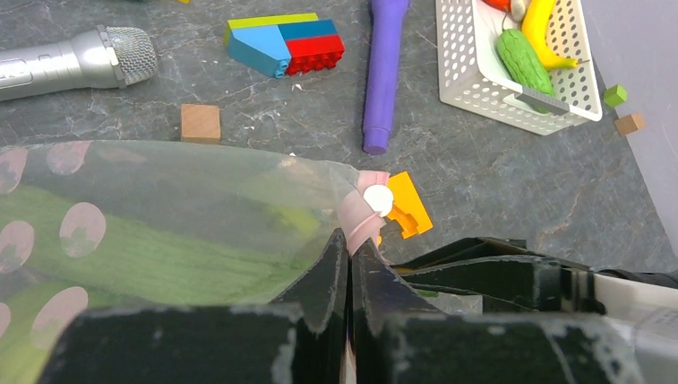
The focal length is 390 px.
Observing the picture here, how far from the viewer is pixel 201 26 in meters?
0.387

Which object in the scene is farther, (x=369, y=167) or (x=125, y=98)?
(x=369, y=167)

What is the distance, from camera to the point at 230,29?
1.193ft

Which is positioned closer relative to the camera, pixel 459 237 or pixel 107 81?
pixel 107 81

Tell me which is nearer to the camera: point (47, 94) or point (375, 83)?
point (47, 94)

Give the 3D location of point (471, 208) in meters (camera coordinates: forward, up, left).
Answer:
(0.460, -0.020, -0.160)

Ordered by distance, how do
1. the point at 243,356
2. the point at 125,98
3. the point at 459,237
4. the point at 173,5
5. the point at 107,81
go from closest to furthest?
the point at 243,356
the point at 107,81
the point at 125,98
the point at 173,5
the point at 459,237

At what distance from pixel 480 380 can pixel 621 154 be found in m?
0.758

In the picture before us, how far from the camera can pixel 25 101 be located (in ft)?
1.018

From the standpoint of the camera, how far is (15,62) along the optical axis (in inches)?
11.18

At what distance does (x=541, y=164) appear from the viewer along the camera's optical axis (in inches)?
20.99

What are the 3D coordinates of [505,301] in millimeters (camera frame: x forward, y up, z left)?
(174, -50, -76)

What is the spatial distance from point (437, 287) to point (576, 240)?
42.0cm

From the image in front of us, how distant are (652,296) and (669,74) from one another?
678mm

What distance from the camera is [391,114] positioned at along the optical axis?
41.9cm

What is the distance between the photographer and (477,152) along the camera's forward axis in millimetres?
489

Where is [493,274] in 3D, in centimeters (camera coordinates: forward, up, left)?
(17.8, -3.8, -7.2)

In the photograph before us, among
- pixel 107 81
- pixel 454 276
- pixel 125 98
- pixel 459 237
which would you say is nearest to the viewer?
pixel 454 276

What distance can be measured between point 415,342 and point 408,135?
43.5cm

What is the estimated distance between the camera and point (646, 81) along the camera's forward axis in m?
0.636

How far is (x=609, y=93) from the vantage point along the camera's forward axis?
641 mm

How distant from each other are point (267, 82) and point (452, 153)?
0.769 feet

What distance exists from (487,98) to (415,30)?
0.445ft
